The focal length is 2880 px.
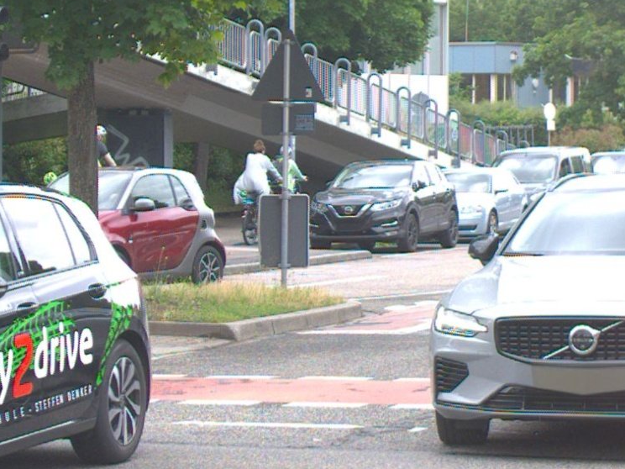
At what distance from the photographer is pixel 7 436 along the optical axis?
1270 cm

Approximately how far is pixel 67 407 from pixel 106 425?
45 centimetres

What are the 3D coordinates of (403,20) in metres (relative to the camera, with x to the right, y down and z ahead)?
(2.14, -5.00, 67.70)

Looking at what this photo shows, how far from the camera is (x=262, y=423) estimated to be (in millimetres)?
16970

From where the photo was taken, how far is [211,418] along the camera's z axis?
1731 cm

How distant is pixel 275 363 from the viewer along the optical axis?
22.1 m

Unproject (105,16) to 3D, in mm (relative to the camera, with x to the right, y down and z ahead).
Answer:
(-1832, -1914, 25379)

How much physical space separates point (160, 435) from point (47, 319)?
168 centimetres

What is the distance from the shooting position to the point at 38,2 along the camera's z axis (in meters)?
25.2

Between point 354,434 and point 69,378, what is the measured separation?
3043 millimetres

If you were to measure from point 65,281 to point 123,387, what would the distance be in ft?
2.16

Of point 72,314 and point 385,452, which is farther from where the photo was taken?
point 385,452

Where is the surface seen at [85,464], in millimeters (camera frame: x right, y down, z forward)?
(-1152, 1160, 14611)

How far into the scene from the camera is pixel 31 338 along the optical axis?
12.9 metres

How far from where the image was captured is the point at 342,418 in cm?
1734

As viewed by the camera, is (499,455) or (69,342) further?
(499,455)

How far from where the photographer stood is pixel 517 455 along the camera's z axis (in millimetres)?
15237

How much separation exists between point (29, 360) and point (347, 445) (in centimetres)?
299

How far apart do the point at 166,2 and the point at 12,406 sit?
1248 centimetres

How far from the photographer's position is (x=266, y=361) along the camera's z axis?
73.9ft
